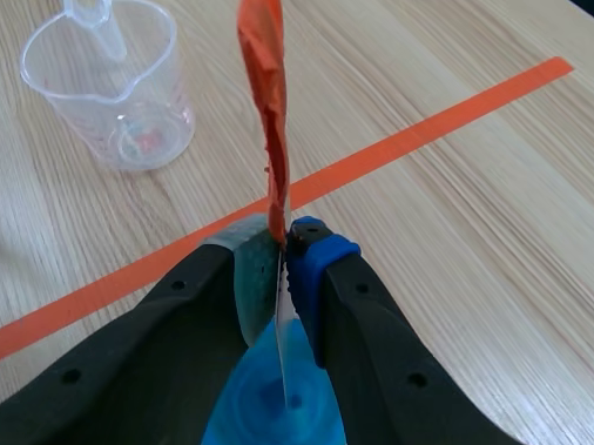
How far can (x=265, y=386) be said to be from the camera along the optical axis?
0.246 metres

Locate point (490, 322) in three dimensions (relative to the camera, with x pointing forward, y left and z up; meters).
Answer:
(0.265, -0.115, -0.059)

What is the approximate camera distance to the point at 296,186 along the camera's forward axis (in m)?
0.325

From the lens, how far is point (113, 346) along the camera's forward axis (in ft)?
0.234

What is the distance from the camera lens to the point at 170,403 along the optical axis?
8.0 centimetres

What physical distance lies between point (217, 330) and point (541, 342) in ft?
0.756

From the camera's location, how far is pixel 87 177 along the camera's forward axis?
0.344 m

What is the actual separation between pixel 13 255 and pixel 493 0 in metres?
0.442

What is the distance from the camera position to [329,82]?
14.67 inches

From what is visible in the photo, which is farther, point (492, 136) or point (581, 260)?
point (492, 136)

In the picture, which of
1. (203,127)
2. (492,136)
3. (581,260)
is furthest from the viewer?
(203,127)

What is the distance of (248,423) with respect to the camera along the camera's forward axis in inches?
9.36

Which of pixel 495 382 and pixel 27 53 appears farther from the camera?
pixel 27 53

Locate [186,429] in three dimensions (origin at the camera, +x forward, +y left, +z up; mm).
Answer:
(85, 20, -38)

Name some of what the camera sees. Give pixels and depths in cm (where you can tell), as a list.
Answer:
- plate [283, 324]
- blue solution [268, 427]: 23.6 cm

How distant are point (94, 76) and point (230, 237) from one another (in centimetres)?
28.1

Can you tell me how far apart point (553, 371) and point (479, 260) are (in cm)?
7.6

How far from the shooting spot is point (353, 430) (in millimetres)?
80
